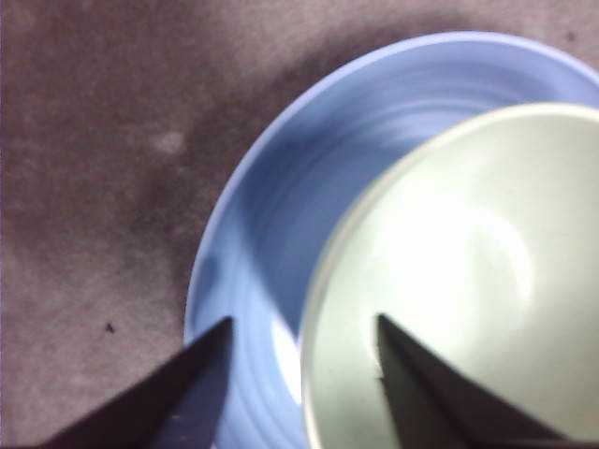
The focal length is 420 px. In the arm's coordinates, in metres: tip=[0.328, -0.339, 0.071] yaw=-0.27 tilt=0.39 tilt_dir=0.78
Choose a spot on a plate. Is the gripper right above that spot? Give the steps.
Plate: at (272, 215)
Spot straight below the gripper: (310, 327)
Gap right in the image: about -0.007 m
Gap up in the image: about 0.032 m
Image right, in the arm's axes = (cos(yaw), sin(yaw)) = (cos(-0.27), sin(-0.27)) = (0.964, -0.267)
Image up, in the arm's axes = (-sin(yaw), cos(yaw)) = (0.267, 0.964)
Move = gap right * image right + gap up * image up = -0.007 * (0.964, -0.267) + 0.032 * (0.267, 0.964) = (0.002, 0.033) m
Target = tip + move = (0.328, -0.339) + (0.002, 0.033) = (0.330, -0.306) m
Distance to move = sqrt(0.002^2 + 0.033^2) = 0.033 m
Lined up (within 0.02 m)? 0.033 >= 0.02, so no
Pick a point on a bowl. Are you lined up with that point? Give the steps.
Bowl: at (468, 281)
Spot straight below the gripper: (310, 327)
Gap right in the image: about 0.072 m
Gap up in the image: about 0.006 m
Image right, in the arm's axes = (cos(yaw), sin(yaw)) = (cos(-0.27), sin(-0.27)) = (0.964, -0.267)
Image up, in the arm's axes = (-sin(yaw), cos(yaw)) = (0.267, 0.964)
Move = gap right * image right + gap up * image up = 0.072 * (0.964, -0.267) + 0.006 * (0.267, 0.964) = (0.071, -0.013) m
Target = tip + move = (0.328, -0.339) + (0.071, -0.013) = (0.399, -0.352) m
Distance to move = sqrt(0.071^2 + (-0.013)^2) = 0.072 m
Lined up (within 0.02 m)? 0.072 >= 0.02, so no
